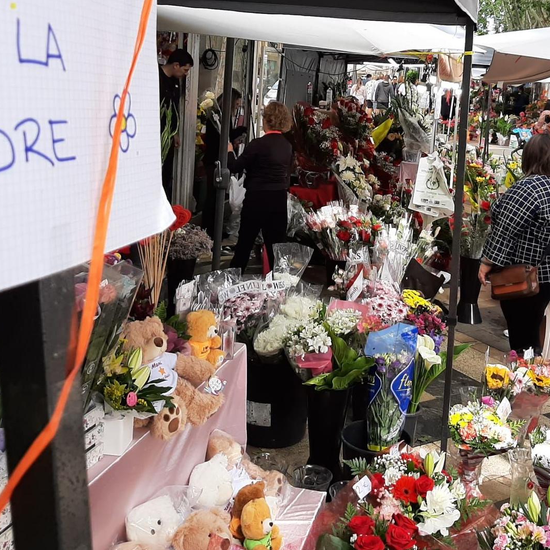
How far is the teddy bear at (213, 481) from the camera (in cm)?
261.5
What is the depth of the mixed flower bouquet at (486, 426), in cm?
307.0
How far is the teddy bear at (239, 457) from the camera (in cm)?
285.4
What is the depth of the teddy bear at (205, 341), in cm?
311.5
